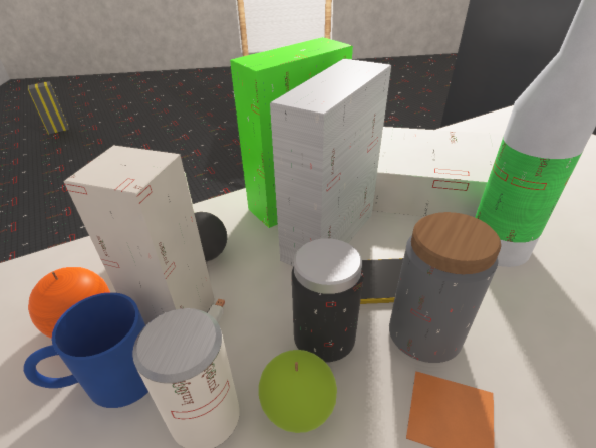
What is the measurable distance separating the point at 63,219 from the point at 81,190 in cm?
168.4

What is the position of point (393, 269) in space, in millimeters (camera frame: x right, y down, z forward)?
(119, 58, 498)

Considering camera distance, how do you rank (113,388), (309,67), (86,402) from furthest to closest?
(309,67) → (86,402) → (113,388)

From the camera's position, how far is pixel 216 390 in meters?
0.289

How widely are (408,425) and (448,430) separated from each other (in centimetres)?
3.3

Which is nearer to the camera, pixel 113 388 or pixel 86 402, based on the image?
pixel 113 388

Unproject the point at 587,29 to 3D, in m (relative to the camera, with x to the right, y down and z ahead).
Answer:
(0.250, -0.167, 0.374)

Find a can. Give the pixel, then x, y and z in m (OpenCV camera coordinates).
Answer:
[189, 377], at (-0.075, 0.106, 0.260)

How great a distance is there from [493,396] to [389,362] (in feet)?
0.315

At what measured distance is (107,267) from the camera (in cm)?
37.9

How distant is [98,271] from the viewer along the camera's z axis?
1.690 feet

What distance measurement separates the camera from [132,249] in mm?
347

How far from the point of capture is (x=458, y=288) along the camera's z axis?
33.0cm

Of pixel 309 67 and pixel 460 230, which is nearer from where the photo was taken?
pixel 460 230

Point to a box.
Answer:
(328, 153)

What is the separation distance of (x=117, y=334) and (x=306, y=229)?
0.787ft

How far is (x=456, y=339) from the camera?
374 millimetres

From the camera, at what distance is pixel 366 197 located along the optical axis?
0.554 meters

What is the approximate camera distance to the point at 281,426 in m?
0.320

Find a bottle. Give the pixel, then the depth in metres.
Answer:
[552,125], 0.403 metres
